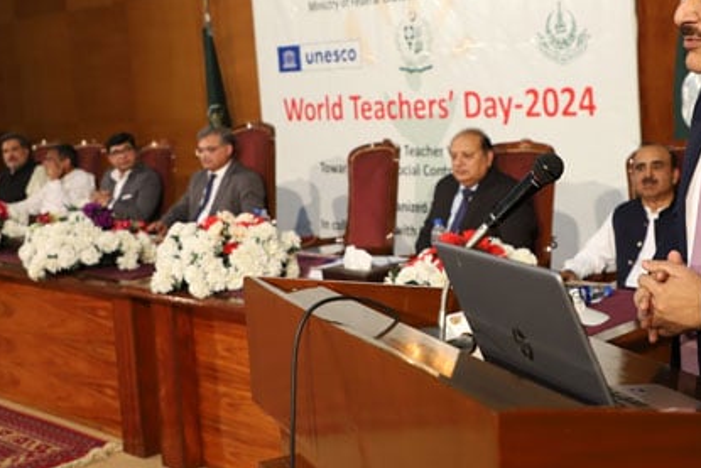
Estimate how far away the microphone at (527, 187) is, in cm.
148.5
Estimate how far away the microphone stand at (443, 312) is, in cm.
161.6
